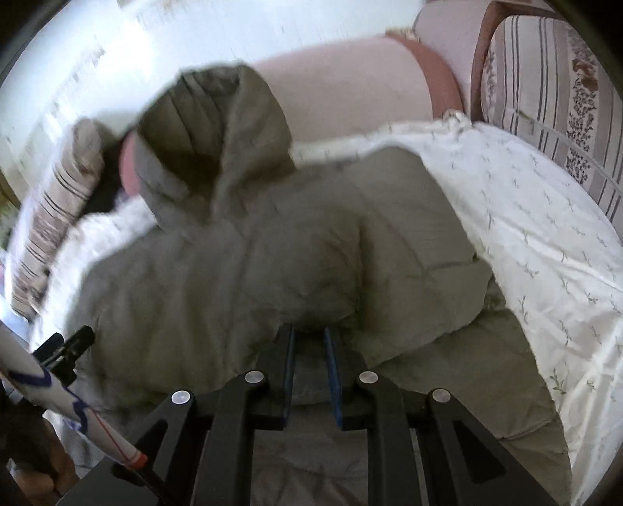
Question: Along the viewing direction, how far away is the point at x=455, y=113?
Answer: Close to 357 mm.

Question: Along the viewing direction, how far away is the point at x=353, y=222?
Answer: Close to 159 mm.

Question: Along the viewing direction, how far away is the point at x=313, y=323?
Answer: Close to 134 mm.

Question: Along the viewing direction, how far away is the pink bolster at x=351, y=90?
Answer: Close to 343 mm.

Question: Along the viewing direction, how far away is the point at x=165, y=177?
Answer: Close to 293 mm.

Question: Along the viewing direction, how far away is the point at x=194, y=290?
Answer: Close to 152 mm.

